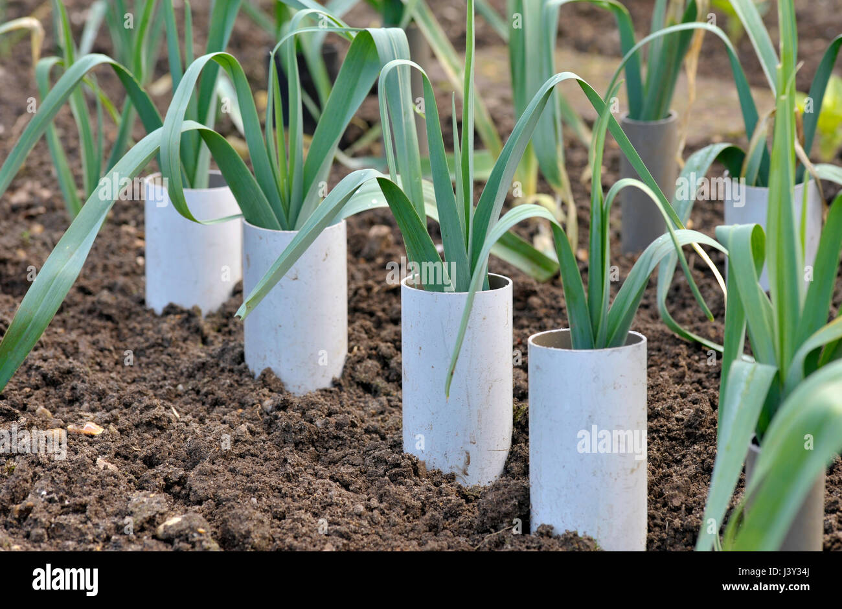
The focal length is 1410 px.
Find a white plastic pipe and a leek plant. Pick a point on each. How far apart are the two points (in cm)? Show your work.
White plastic pipe: at (588, 439), depth ≈ 81.2 cm
Leek plant: at (594, 297), depth ≈ 82.4 cm
Gap across the image ≈ 8.2 cm
Depth gap = 82.4 - 81.2 = 1.2 cm
Total distance = √(gap across the image² + depth gap²) = √(8.2² + 1.2²) = 8.3 cm
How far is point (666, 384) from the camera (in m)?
1.04
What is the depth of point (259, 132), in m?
1.01
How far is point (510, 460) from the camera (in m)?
0.93
